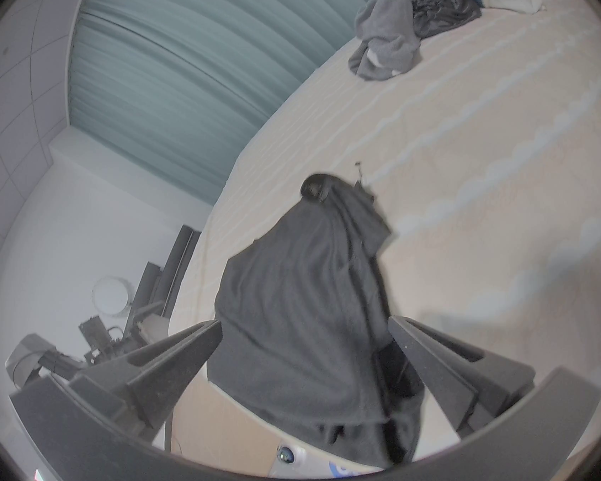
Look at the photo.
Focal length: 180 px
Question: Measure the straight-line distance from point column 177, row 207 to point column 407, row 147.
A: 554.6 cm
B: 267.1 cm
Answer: B

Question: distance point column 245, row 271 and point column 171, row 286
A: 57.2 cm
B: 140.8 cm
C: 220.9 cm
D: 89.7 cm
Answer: C

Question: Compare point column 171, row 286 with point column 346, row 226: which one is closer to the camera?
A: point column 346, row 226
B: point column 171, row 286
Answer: A

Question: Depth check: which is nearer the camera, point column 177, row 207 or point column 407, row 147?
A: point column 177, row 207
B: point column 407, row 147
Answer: B

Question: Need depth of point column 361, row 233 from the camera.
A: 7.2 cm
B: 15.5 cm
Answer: B

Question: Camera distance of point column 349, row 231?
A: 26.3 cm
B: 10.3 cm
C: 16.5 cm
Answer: C

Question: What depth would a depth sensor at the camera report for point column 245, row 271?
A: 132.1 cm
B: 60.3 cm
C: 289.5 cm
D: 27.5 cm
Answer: D

